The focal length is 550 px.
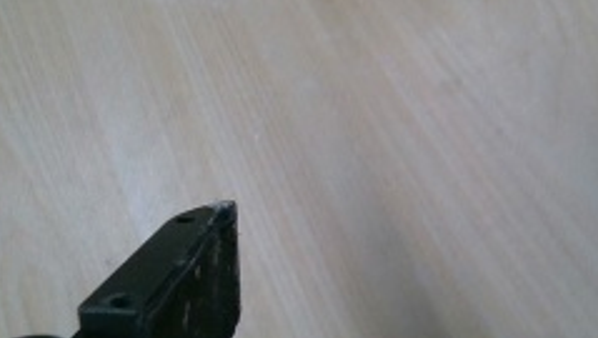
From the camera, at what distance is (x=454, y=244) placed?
0.157 metres

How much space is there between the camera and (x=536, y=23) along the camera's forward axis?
0.574 feet

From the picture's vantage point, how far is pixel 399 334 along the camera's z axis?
0.152m

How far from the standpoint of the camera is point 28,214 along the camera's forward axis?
7.44 inches

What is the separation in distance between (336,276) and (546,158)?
0.242 ft

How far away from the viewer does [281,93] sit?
185mm

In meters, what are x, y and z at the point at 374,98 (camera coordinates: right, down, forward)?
(0.025, -0.023, 0.178)

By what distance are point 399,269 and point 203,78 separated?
93 mm

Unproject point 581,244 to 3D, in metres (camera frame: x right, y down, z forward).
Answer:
(0.083, 0.022, 0.149)

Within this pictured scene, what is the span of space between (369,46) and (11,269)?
0.136 meters

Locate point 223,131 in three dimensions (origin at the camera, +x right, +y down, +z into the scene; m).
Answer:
(-0.024, -0.012, 0.185)

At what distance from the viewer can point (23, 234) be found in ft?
0.614

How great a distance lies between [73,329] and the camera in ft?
0.567

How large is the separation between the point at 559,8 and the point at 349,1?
7.2 centimetres

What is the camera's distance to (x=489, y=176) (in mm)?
161

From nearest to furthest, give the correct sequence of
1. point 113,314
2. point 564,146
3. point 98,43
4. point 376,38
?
point 113,314, point 564,146, point 376,38, point 98,43

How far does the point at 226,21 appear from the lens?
0.199 metres

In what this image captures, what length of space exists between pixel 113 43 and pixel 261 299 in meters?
0.107

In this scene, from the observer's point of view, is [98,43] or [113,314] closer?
[113,314]

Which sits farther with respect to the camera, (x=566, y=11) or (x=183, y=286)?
(x=566, y=11)

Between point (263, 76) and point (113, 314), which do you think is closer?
point (113, 314)

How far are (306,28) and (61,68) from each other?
0.088m

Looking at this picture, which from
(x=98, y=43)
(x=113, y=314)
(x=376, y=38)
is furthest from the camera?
(x=98, y=43)
